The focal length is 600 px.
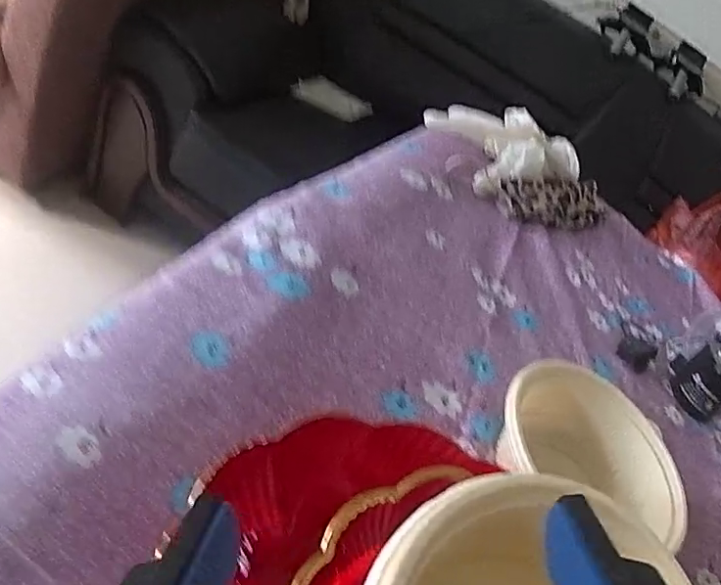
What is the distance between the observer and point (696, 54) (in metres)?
1.347

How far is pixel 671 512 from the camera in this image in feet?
1.043

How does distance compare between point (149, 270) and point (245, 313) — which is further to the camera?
point (149, 270)

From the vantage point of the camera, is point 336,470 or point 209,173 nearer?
point 336,470

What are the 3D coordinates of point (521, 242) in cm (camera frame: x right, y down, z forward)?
(15.2, -4.9, 55.6)

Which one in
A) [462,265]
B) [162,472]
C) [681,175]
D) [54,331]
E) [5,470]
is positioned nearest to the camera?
[5,470]

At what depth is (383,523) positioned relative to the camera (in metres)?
0.202

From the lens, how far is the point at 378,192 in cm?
48.6

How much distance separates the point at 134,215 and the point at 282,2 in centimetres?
65.6

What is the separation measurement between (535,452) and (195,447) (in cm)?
21.6

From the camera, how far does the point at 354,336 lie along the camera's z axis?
0.361m

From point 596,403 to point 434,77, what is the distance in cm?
125.2

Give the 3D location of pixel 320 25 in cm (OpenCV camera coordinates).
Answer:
(-11.1, -71.2, 149.0)

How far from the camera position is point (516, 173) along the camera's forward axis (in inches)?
23.83

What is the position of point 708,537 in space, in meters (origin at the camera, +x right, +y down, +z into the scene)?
(0.265, 0.183, 0.374)

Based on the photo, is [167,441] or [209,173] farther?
[209,173]

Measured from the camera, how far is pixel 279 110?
130.7 cm

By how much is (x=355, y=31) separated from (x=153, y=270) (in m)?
0.794

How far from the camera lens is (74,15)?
1043 mm

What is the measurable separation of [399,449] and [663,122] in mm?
1395

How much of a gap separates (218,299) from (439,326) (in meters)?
0.152

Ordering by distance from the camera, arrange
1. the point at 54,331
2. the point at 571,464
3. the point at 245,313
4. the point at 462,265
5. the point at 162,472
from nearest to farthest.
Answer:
1. the point at 162,472
2. the point at 245,313
3. the point at 571,464
4. the point at 462,265
5. the point at 54,331

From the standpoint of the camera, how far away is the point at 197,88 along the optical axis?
3.832 feet
